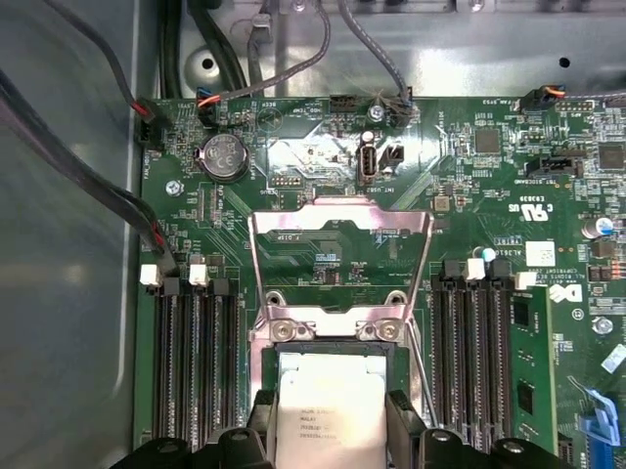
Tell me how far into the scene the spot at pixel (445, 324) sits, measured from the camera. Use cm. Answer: Close to 17 centimetres.
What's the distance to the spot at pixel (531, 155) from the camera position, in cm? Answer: Estimated at 18 centimetres.
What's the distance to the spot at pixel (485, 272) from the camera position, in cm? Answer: The camera is 16 centimetres from the spot at pixel (485, 272).
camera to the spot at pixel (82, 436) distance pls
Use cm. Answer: The camera is 14 centimetres from the spot at pixel (82, 436).
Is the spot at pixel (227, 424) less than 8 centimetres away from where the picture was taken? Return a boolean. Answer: False
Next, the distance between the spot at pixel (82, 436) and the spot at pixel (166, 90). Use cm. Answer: They're about 16 centimetres apart.
